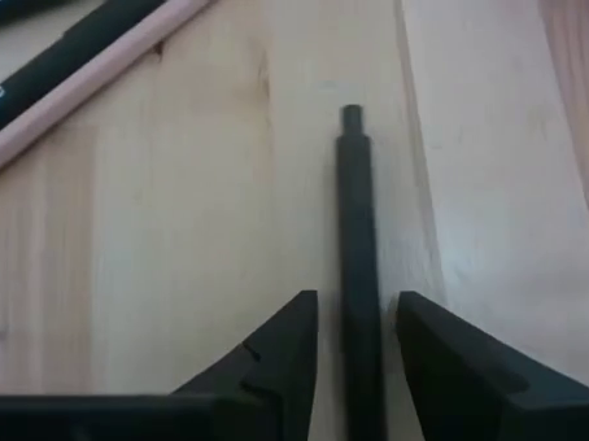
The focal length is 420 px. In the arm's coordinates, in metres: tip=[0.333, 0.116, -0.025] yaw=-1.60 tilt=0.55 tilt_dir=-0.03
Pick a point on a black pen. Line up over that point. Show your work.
Black pen: pixel (356, 247)
Where the gripper would land: (359, 308)
Gap right in the picture ≈ -0.002 m
Gap up in the picture ≈ 0.014 m
Picture right, in the arm's axes = (cos(yaw), sin(yaw)) = (cos(-1.60), sin(-1.60)) = (-0.029, -1.000)
Picture up, in the arm's axes = (-sin(yaw), cos(yaw)) = (1.000, -0.029)
Move = gap right · picture right + gap up · picture up = -0.002 · (-0.029, -1.000) + 0.014 · (1.000, -0.029) = (0.014, 0.002) m
Target = tip + move = (0.333, 0.116) + (0.014, 0.002) = (0.347, 0.118) m
Distance to move = √(0.014² + 0.002²) = 0.014 m
Lined up before moving (within 0.02 m)? 0.014 < 0.02, so yes
